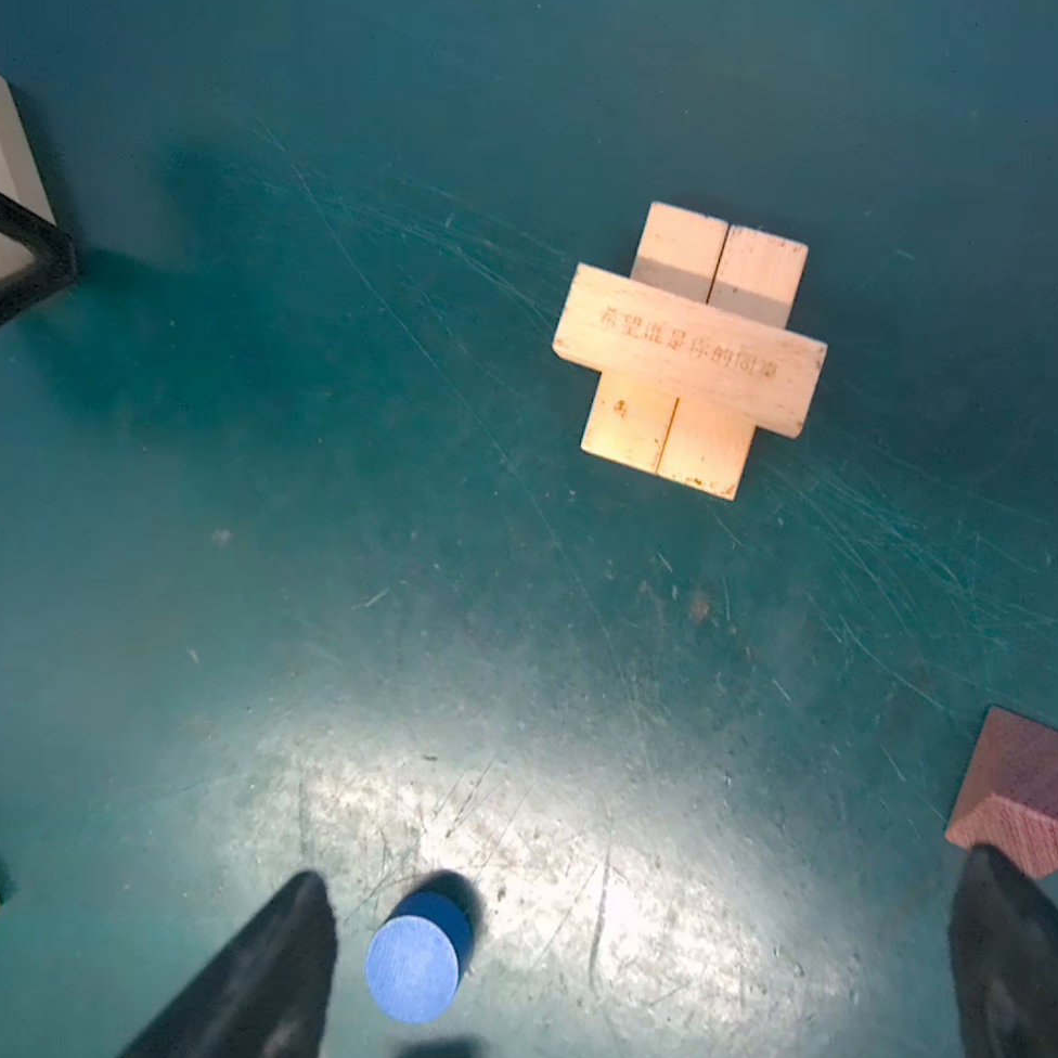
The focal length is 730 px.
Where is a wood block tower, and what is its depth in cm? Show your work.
Position in the image: (687, 356)
Endpoints: (567, 305), (814, 388)
Apparent size = sqrt((814 - 567)^2 + (388 - 305)^2) = 261 px
Actual size: about 7.3 cm
Depth = focal length * actual size / apparent size = 730 * 7.3 / 261 = 20.4 cm
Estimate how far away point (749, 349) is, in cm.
20.5
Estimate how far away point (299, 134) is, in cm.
25.2
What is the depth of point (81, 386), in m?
0.259
